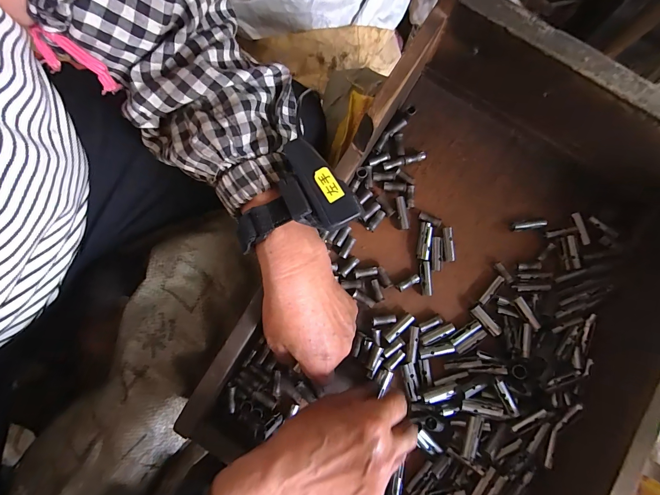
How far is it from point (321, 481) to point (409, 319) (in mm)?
167

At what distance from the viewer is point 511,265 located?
0.354 metres

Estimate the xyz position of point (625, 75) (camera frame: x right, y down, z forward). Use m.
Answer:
(0.246, -0.143, 0.268)

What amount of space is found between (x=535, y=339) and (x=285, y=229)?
0.278m

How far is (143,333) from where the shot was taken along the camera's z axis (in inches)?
13.10

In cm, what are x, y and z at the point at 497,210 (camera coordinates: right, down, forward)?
(18.8, -4.1, 36.4)

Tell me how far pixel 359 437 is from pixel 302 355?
7.1 cm

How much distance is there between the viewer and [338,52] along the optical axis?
54.9 centimetres

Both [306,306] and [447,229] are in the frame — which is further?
[447,229]

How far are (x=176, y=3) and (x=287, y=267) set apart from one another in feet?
0.634

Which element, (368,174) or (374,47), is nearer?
(368,174)

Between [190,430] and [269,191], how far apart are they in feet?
0.696

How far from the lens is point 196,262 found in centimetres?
34.3

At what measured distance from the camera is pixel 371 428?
23.1cm

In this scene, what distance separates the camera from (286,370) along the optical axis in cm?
33.0

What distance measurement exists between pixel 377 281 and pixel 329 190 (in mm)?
145

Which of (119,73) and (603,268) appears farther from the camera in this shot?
(603,268)

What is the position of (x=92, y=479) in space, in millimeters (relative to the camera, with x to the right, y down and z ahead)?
(-225, 219, 305)

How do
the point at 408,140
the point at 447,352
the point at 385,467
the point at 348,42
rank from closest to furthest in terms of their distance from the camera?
the point at 385,467 < the point at 447,352 < the point at 408,140 < the point at 348,42

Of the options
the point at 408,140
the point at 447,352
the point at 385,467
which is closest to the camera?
the point at 385,467

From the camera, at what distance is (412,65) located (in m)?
0.287

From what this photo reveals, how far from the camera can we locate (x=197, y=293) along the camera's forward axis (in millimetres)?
336

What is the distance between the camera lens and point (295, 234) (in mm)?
248
